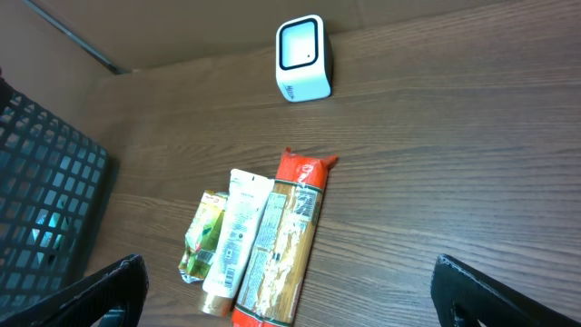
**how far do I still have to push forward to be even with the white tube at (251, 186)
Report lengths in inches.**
13.2 in

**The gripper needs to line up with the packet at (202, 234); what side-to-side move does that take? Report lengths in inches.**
left by 5.2 in

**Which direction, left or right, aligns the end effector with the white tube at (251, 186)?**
left

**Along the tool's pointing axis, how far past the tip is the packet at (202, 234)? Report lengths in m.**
0.287 m

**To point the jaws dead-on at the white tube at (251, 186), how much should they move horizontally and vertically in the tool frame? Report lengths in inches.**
left by 2.4 in, down by 6.2 in

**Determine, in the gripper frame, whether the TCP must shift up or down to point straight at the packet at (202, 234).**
down

